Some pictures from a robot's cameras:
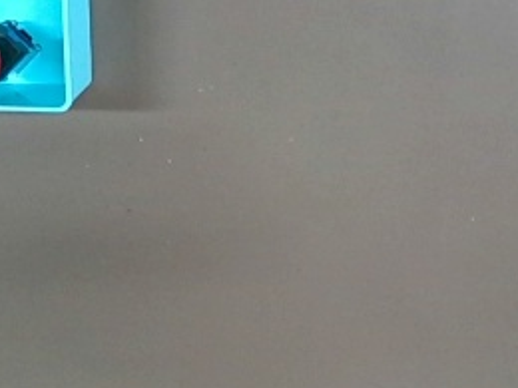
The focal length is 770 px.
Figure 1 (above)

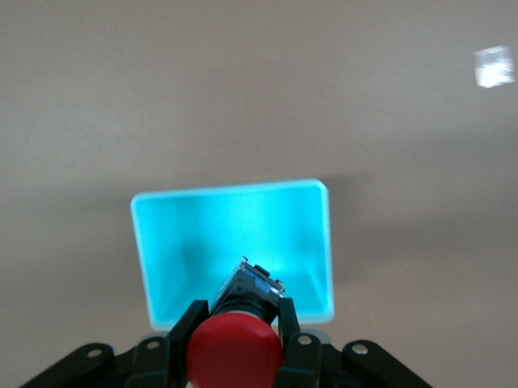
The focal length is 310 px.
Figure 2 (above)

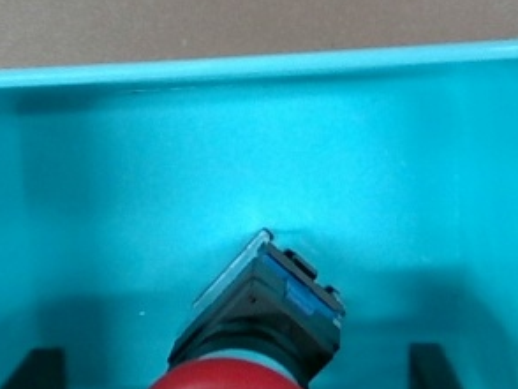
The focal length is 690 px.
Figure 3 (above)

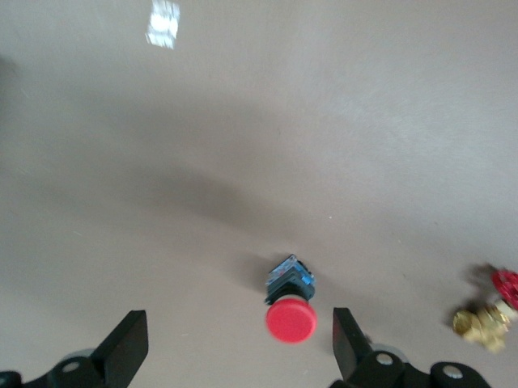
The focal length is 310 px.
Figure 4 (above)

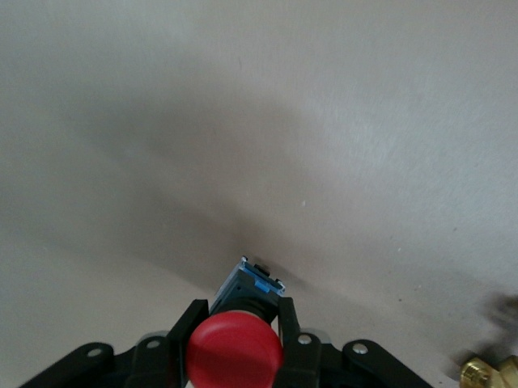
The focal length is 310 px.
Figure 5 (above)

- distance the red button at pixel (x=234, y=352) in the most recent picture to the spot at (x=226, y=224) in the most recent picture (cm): 9.5
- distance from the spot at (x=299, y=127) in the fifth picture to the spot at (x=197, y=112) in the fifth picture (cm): 6.1
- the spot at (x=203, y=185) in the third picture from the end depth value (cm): 19.7
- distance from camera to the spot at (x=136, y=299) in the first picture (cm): 63.1
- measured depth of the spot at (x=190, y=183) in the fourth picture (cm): 28.9
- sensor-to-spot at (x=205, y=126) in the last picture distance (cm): 18.8
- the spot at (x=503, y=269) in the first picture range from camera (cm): 59.8
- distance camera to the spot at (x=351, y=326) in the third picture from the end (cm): 20.2
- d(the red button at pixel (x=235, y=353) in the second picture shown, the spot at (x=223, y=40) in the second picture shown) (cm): 25.2
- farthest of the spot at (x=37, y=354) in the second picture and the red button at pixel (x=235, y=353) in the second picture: spot at (x=37, y=354) in the second picture
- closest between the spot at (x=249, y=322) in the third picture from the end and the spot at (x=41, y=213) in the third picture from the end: spot at (x=249, y=322) in the third picture from the end
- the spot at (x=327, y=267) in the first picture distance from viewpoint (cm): 61.0
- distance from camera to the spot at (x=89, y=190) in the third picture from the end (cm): 20.0
